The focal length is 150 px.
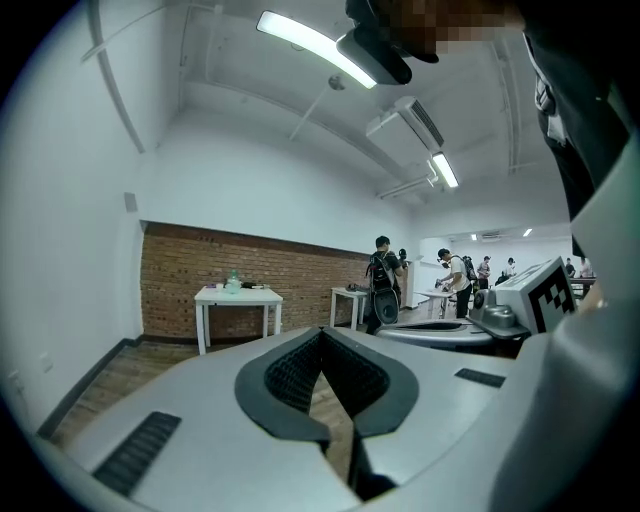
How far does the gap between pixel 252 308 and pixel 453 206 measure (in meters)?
5.275

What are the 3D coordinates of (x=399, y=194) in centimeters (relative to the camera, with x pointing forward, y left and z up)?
(332.9, -200.8, 148.9)

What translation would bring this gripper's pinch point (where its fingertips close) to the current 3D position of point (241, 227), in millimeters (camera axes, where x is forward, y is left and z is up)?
(1607, 947, 385)

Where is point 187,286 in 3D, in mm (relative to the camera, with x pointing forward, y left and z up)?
(1442, 1550, -380)

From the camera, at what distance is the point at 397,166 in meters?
2.786

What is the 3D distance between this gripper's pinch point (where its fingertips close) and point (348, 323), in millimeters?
2947

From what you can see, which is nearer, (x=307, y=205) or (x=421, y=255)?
(x=307, y=205)

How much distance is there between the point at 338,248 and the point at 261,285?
4.480 ft

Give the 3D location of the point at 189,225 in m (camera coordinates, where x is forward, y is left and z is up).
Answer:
(1.387, 1.453, 0.329)

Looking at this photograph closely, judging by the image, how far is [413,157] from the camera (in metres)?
1.883

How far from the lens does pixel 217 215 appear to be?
156.3 centimetres

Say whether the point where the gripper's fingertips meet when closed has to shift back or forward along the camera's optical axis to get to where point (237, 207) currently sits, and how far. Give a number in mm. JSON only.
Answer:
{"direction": "forward", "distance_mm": 1585}

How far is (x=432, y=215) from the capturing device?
12.464 feet

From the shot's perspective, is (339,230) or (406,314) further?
(406,314)

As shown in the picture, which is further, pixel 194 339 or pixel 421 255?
pixel 421 255

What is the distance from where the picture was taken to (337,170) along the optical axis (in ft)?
8.680

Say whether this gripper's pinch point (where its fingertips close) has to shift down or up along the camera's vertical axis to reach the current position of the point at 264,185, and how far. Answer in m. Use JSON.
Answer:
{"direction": "up", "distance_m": 0.997}

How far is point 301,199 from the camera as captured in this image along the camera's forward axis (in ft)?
7.203

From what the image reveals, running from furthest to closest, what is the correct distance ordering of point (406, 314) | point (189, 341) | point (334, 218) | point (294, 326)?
point (406, 314) > point (334, 218) > point (294, 326) > point (189, 341)

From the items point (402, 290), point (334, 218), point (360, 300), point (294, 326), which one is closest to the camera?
point (294, 326)

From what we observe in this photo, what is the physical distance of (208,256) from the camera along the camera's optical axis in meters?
1.606

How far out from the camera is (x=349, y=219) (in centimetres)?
272.6

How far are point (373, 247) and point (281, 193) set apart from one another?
6.965 feet

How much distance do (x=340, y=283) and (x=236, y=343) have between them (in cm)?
190.1

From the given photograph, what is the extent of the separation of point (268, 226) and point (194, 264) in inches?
40.89

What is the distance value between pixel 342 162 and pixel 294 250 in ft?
6.691

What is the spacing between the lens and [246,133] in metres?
1.734
